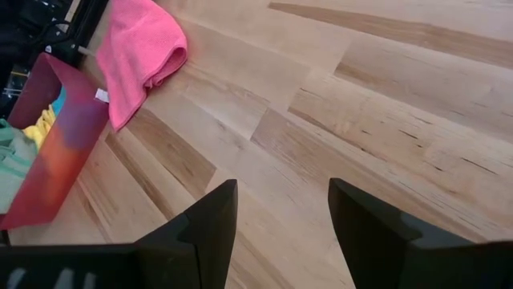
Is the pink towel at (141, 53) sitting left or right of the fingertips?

left

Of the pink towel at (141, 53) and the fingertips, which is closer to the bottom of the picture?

the fingertips

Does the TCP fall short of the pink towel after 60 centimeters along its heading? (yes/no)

no

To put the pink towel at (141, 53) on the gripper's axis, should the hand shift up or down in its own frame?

up

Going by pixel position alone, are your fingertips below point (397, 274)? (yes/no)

no

